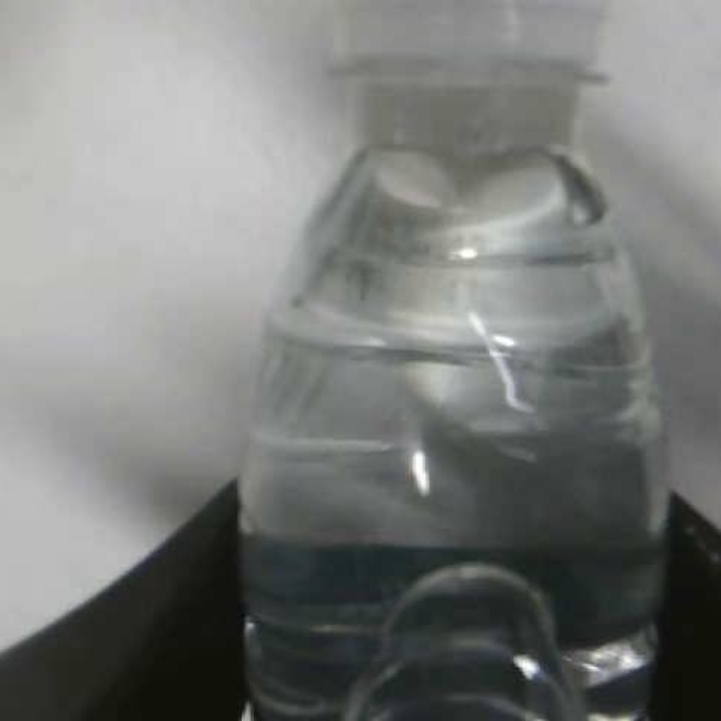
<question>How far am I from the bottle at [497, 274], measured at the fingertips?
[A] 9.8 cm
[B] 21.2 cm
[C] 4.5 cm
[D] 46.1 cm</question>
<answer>C</answer>
